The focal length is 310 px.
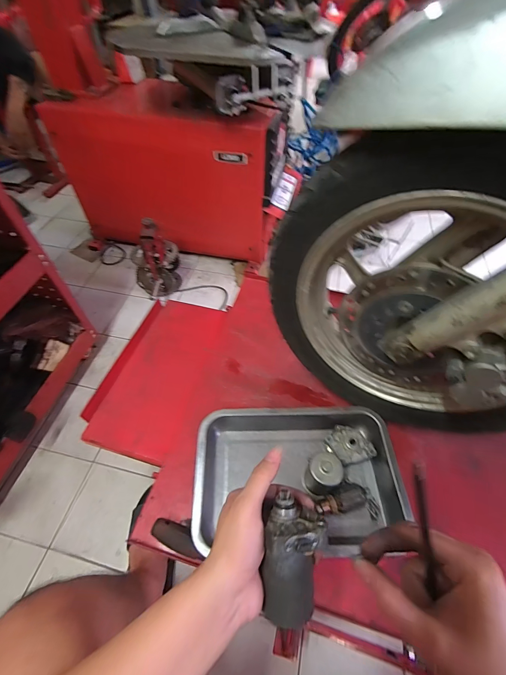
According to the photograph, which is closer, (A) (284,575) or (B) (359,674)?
(A) (284,575)

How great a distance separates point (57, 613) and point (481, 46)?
0.575 meters

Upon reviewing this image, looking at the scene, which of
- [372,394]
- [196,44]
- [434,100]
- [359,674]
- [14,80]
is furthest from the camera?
[14,80]

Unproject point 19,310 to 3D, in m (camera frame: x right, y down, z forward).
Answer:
(-0.651, -0.076, 0.870)

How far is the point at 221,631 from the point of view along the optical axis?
0.243 metres

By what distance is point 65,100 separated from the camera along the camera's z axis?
105.5 centimetres

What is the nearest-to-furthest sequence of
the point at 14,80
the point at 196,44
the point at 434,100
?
1. the point at 434,100
2. the point at 196,44
3. the point at 14,80

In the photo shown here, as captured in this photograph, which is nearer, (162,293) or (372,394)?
(372,394)

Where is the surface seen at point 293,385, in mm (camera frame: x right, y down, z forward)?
(80, 95, 614)

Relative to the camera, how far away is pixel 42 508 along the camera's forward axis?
0.781m

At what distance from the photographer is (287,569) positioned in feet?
0.875

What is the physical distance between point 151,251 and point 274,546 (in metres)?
0.965

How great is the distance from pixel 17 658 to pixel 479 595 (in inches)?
14.01

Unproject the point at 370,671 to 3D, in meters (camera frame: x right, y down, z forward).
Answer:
(0.226, 0.645, 0.600)

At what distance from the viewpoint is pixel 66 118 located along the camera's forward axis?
1085 millimetres

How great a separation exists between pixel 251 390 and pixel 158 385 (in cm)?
18.5

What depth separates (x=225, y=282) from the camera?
126.1 cm

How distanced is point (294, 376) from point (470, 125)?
0.464 m

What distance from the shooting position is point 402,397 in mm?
503

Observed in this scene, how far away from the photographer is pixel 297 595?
270 millimetres

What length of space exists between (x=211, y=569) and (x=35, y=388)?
0.867m

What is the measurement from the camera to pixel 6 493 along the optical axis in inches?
31.83

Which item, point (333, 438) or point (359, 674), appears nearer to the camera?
point (333, 438)
